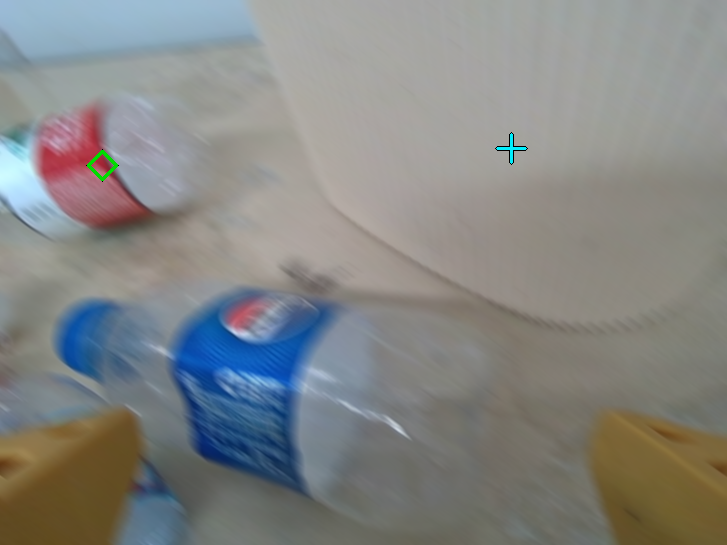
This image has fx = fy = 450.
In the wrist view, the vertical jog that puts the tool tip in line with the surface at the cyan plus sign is 4.8 cm up.
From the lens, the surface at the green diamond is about 21.0 cm away.
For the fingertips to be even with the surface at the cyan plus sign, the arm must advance 5.3 cm.
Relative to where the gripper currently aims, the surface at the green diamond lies 12.4 cm to the left and 2.2 cm up.
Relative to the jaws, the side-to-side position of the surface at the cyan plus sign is 3.9 cm to the right.
